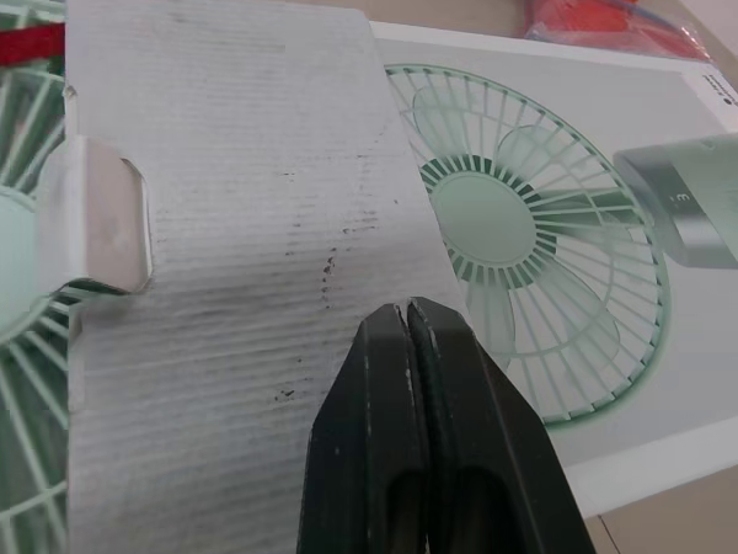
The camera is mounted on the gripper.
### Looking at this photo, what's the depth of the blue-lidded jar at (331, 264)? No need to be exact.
blue-lidded jar not found

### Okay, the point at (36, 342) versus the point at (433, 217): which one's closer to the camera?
the point at (36, 342)

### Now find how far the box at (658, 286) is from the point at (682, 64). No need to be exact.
approx. 129mm

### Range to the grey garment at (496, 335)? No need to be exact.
grey garment not visible

